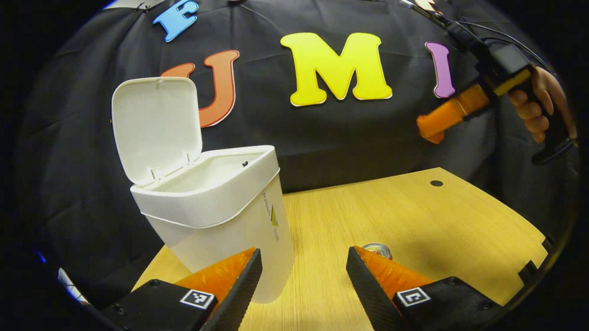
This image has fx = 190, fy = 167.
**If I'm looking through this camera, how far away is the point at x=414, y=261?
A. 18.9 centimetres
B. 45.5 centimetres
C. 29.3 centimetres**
C.

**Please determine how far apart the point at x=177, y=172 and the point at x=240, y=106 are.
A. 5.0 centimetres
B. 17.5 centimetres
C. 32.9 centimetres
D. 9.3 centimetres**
C.

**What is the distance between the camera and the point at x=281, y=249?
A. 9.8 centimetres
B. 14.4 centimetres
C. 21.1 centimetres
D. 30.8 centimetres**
D.

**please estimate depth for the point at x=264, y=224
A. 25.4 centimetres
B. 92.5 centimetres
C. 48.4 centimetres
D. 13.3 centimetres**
A.

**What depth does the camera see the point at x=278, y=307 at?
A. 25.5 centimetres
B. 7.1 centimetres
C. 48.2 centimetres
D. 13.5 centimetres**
A.

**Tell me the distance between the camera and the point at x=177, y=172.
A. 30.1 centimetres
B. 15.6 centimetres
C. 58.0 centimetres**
A.

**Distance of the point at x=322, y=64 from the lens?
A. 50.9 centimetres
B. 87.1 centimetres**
A.

